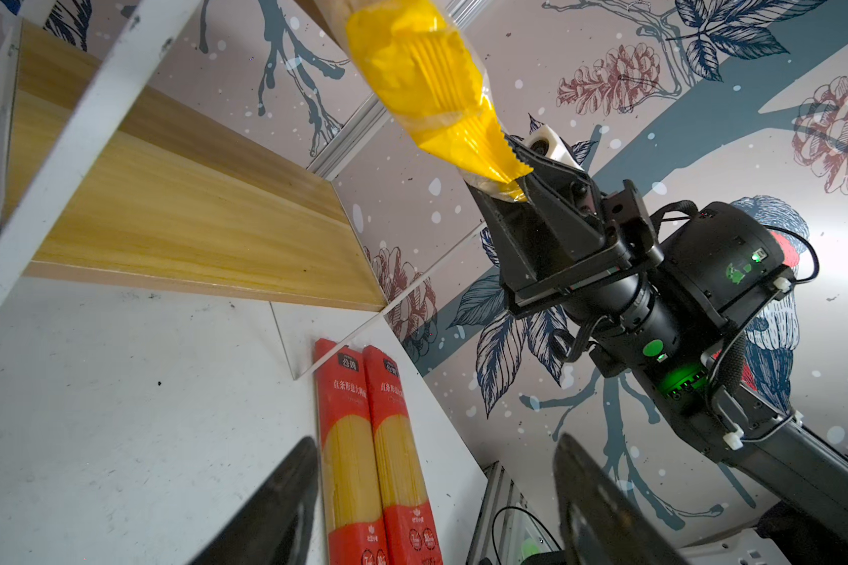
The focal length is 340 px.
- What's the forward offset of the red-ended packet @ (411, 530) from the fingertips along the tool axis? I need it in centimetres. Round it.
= 16
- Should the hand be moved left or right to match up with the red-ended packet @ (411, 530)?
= left
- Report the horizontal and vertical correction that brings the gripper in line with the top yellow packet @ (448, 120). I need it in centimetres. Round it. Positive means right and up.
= +1, +7
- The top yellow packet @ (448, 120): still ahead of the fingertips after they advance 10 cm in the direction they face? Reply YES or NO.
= NO
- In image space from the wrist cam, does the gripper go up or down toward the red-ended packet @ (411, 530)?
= down
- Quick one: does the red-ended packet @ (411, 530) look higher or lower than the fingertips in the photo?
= lower
